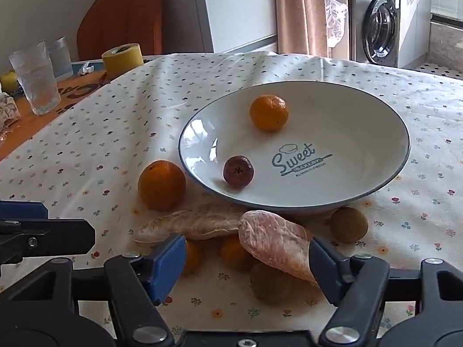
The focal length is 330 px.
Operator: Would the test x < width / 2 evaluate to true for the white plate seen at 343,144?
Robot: no
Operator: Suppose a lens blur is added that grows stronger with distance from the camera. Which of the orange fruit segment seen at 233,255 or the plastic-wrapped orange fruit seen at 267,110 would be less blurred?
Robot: the orange fruit segment
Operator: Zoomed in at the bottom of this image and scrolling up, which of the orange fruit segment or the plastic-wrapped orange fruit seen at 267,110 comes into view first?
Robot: the orange fruit segment
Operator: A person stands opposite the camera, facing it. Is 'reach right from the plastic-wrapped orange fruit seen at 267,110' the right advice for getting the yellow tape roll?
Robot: yes
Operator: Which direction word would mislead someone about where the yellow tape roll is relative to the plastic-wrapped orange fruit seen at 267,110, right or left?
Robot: right
